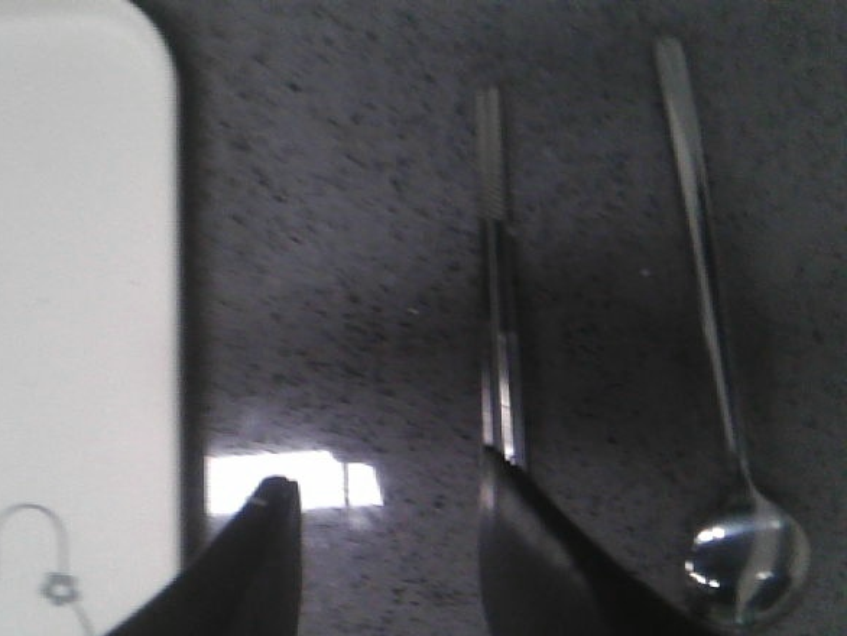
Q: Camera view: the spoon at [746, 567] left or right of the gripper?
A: right
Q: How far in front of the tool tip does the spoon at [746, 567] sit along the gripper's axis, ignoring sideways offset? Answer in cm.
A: around 7.9 centimeters
